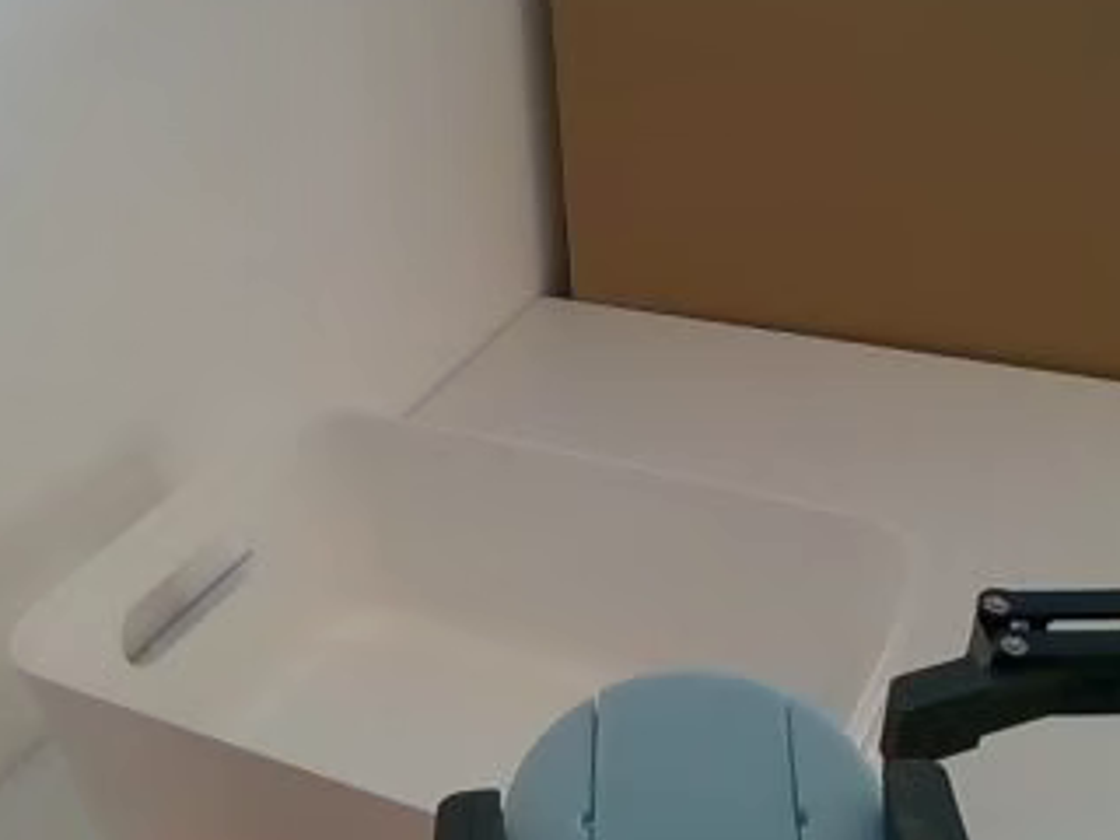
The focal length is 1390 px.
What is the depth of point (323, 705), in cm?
61.6
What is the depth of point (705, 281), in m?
0.911
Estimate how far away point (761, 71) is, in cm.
83.5
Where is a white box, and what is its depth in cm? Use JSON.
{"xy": [320, 645], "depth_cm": 64.5}
